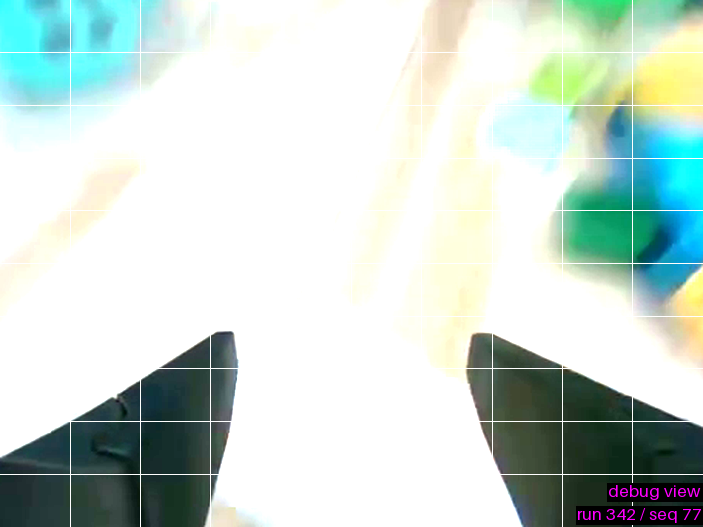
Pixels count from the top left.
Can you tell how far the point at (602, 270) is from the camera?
24.5 cm

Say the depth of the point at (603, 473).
6.7 cm

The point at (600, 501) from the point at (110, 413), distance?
6.7 cm

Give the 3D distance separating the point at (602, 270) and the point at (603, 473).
19.8 cm

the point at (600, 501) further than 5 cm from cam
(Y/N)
Y

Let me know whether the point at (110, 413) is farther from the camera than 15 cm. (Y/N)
N

